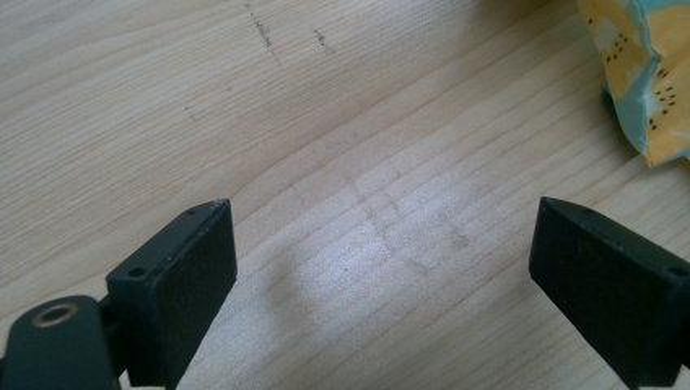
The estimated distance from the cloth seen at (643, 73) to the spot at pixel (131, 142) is 18 cm.
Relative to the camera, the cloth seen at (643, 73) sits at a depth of 10 cm.
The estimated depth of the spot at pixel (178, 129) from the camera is 15 cm.
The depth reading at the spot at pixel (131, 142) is 15 cm.
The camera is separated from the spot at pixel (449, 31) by 15 cm.
